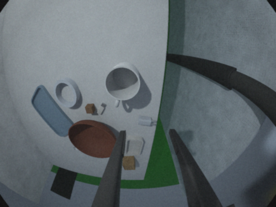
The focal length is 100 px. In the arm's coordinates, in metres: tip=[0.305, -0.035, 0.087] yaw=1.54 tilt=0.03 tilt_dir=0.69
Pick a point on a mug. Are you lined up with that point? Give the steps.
Mug: pixel (122, 82)
Where the gripper would land: (140, 84)
Offset right in the picture ≈ -0.049 m
Offset up in the picture ≈ 0.008 m
Picture right, in the arm's axes = (cos(yaw), sin(yaw)) = (cos(1.54), sin(1.54)) = (0.031, 1.000)
Picture up, in the arm's axes = (-sin(yaw), cos(yaw)) = (-1.000, 0.031)
Move = offset right × picture right + offset up × picture up = -0.049 × (0.031, 1.000) + 0.008 × (-1.000, 0.031) = (-0.010, -0.049) m
New position = tip + move = (0.305, -0.035) + (-0.010, -0.049) = (0.295, -0.084) m
Distance to move = √((-0.010)² + (-0.049)²) = 0.050 m
Lined up (within 0.02 m)? 0.050 ≥ 0.02, so no
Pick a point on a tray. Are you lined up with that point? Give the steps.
Tray: pixel (133, 145)
Where the gripper would land: (140, 84)
Offset right in the picture ≈ -0.027 m
Offset up in the picture ≈ -0.260 m
Picture right, in the arm's axes = (cos(yaw), sin(yaw)) = (cos(1.54), sin(1.54)) = (0.031, 1.000)
Picture up, in the arm's axes = (-sin(yaw), cos(yaw)) = (-1.000, 0.031)
Move = offset right × picture right + offset up × picture up = -0.027 × (0.031, 1.000) + (-0.260) × (-1.000, 0.031) = (0.259, -0.035) m
New position = tip + move = (0.305, -0.035) + (0.259, -0.035) = (0.564, -0.070) m
Distance to move = √(0.259² + (-0.035)²) = 0.261 m
Lined up (within 0.02 m)? 0.261 ≥ 0.02, so no
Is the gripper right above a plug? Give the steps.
Plug: pixel (145, 120)
Where the gripper would land: (140, 84)
Offset right in the picture ≈ 0.014 m
Offset up in the picture ≈ -0.110 m
Picture right, in the arm's axes = (cos(yaw), sin(yaw)) = (cos(1.54), sin(1.54)) = (0.031, 1.000)
Picture up, in the arm's axes = (-sin(yaw), cos(yaw)) = (-1.000, 0.031)
Move = offset right × picture right + offset up × picture up = 0.014 × (0.031, 1.000) + (-0.110) × (-1.000, 0.031) = (0.110, 0.011) m
New position = tip + move = (0.305, -0.035) + (0.110, 0.011) = (0.415, -0.024) m
Distance to move = √(0.110² + 0.011²) = 0.111 m
Lined up (within 0.02 m)? 0.111 ≥ 0.02, so no
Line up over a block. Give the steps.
Block: pixel (90, 108)
Where the gripper would land: (140, 84)
Offset right in the picture ≈ -0.154 m
Offset up in the picture ≈ -0.064 m
Picture right, in the arm's axes = (cos(yaw), sin(yaw)) = (cos(1.54), sin(1.54)) = (0.031, 1.000)
Picture up, in the arm's axes = (-sin(yaw), cos(yaw)) = (-1.000, 0.031)
Move = offset right × picture right + offset up × picture up = -0.154 × (0.031, 1.000) + (-0.064) × (-1.000, 0.031) = (0.059, -0.156) m
New position = tip + move = (0.305, -0.035) + (0.059, -0.156) = (0.364, -0.191) m
Distance to move = √(0.059² + (-0.156)²) = 0.167 m
Already lined up (within 0.02 m)? 0.167 ≥ 0.02, so no
